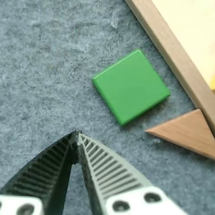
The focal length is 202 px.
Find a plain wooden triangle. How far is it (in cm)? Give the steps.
Location: (189, 134)
Opposite edges: (183, 147), (199, 109)
Size in the image = sqrt((199 - 183)^2 + (147 - 109)^2) = 41 px
Real size ≈ 2.4 cm
Depth = focal length * real size / size in the image = 202 * 2.4 / 41 = 11.8 cm
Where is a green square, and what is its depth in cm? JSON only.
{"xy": [130, 85], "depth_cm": 12.2}
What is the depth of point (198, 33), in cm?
12.6
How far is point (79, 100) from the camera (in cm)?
13.4
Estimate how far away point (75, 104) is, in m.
0.134
